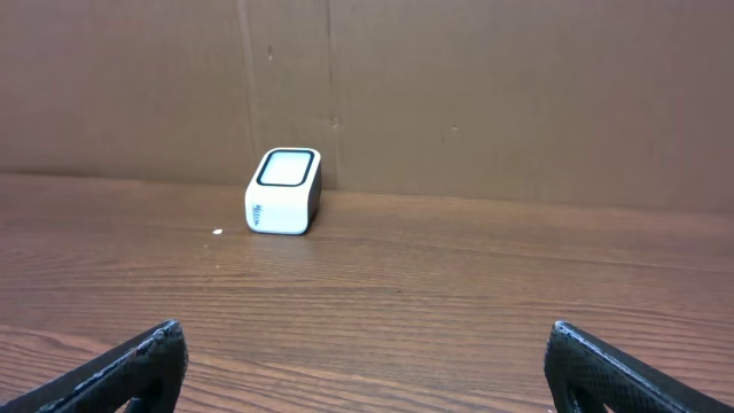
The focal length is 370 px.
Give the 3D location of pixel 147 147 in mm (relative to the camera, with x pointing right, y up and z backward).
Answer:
(-413, 110, -706)

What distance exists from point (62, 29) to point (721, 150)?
3.500ft

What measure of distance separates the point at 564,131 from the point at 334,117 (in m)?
0.358

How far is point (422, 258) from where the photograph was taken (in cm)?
46.1

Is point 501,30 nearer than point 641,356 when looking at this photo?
No

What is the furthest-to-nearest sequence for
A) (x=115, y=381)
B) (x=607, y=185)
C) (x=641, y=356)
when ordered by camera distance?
(x=607, y=185) → (x=641, y=356) → (x=115, y=381)

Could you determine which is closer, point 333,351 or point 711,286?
point 333,351

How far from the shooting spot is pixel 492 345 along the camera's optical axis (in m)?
0.332

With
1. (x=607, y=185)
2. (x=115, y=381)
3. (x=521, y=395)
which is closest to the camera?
(x=115, y=381)

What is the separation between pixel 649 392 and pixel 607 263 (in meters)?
0.458

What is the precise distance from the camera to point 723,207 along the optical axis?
1.835ft

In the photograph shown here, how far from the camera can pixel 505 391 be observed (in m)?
0.290

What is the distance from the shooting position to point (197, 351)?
1.090 ft

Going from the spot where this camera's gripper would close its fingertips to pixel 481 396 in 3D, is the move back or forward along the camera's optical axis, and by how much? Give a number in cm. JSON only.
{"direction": "forward", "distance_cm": 19.2}

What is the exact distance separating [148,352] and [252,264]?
0.390 m

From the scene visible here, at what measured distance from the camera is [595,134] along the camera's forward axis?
0.551m

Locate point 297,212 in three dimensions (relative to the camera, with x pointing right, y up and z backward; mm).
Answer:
(-89, -11, -504)

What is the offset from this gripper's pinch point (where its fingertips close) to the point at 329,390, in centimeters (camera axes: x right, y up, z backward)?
(-2.7, -11.2, -19.9)

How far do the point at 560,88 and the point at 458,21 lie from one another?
177 mm

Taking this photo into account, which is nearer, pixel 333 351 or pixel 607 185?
pixel 333 351

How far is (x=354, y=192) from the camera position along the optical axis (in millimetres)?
654

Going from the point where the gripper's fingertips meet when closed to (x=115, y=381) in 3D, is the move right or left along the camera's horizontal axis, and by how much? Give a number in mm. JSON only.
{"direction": "left", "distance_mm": 47}

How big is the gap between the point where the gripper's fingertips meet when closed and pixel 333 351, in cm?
25.5

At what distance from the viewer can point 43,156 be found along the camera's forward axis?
0.763 m

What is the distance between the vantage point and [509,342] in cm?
33.6

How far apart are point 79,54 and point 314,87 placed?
435 mm

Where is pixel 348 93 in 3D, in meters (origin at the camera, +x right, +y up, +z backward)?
(-0.025, 0.178, -0.595)
